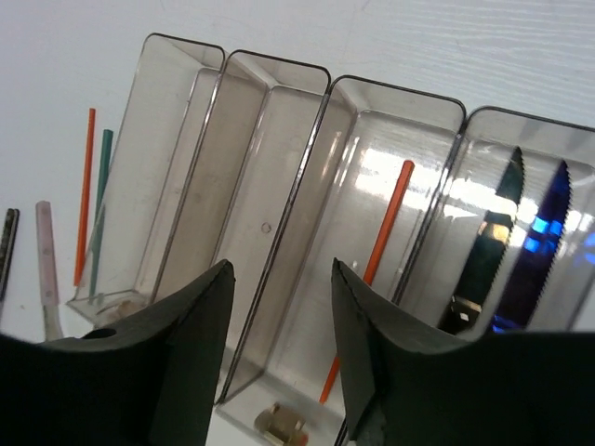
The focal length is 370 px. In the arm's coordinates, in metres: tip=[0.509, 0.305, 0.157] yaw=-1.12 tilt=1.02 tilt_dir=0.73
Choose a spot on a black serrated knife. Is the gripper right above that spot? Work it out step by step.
Black serrated knife: pixel (486, 255)
Going straight down, the gripper lands at: (359, 263)
Offset right in the picture ≈ 0.084 m
Offset up in the picture ≈ 0.007 m
Picture right, in the arm's axes = (cos(yaw), sin(yaw)) = (cos(-1.12), sin(-1.12)) = (0.436, -0.900)
Picture up, in the arm's axes = (-sin(yaw), cos(yaw)) = (0.900, 0.436)
Move = offset right * picture right + offset up * picture up = 0.084 * (0.436, -0.900) + 0.007 * (0.900, 0.436) = (0.043, -0.073) m
New position = tip + move = (0.509, 0.305) + (0.043, -0.073) = (0.552, 0.232) m
Length of the move = sqrt(0.043^2 + (-0.073)^2) = 0.085 m
Lined up (within 0.02 m)? 0.085 >= 0.02, so no
